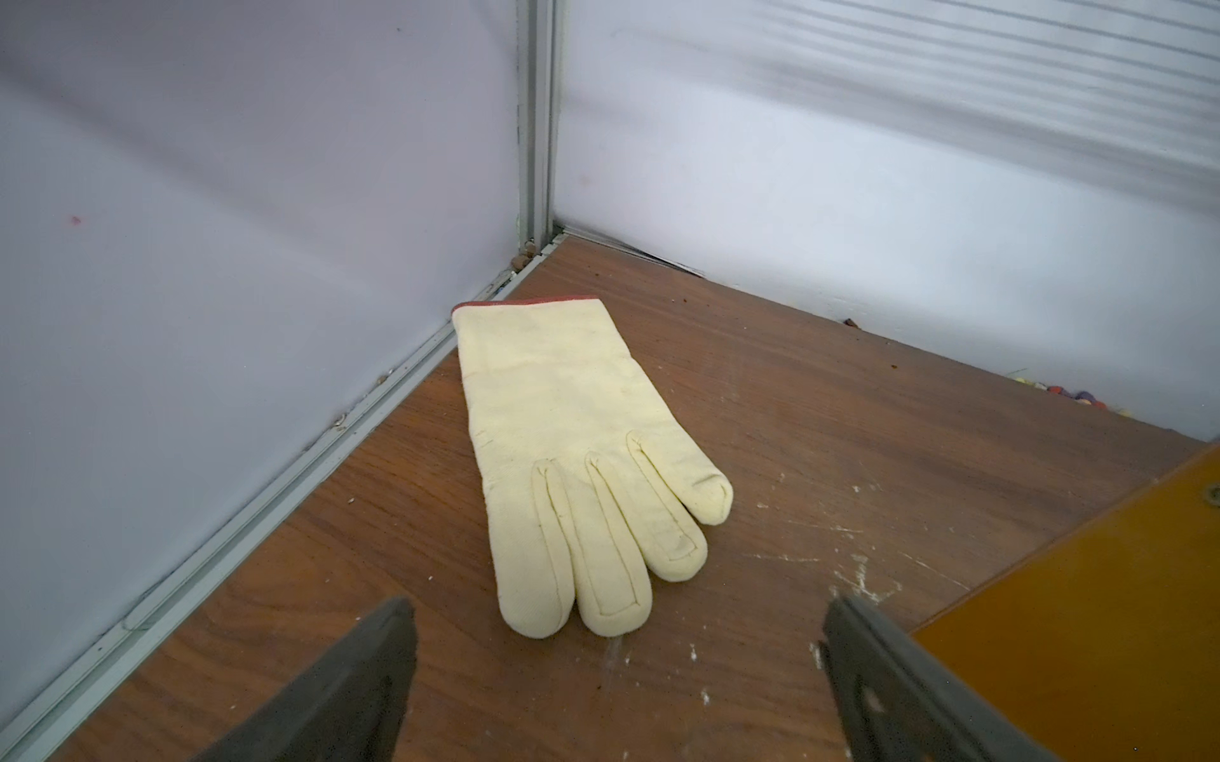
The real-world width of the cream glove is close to 13.6cm.
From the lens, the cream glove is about 27.6cm away.
